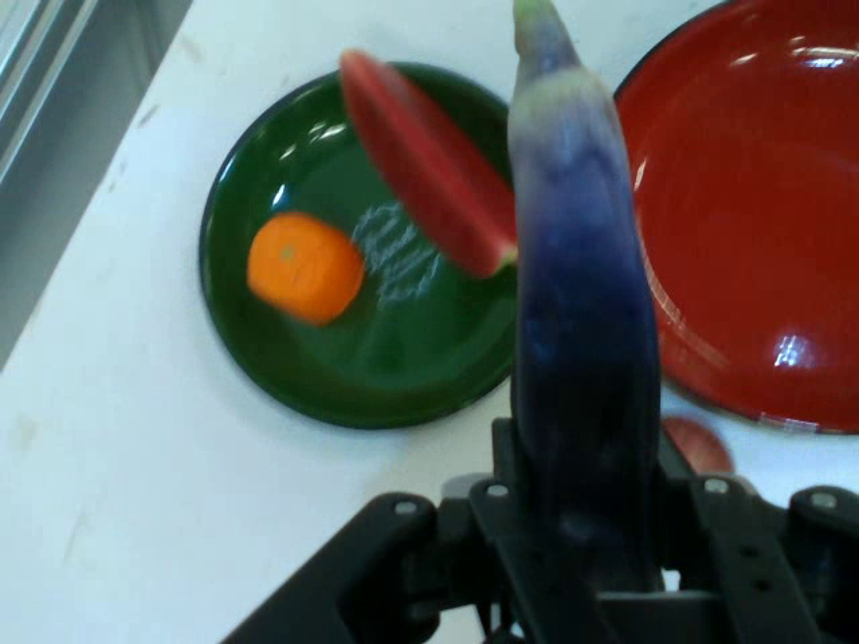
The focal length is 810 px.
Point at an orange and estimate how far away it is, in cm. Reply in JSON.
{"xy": [305, 267], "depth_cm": 44.9}
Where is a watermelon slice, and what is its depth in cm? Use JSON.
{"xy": [454, 195], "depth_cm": 40.8}
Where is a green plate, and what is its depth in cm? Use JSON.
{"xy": [419, 348], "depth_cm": 47.9}
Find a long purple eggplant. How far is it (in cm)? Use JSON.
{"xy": [585, 395], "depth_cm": 14.6}
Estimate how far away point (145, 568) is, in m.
0.505
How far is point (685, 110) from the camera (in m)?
0.463
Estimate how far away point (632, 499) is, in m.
0.150
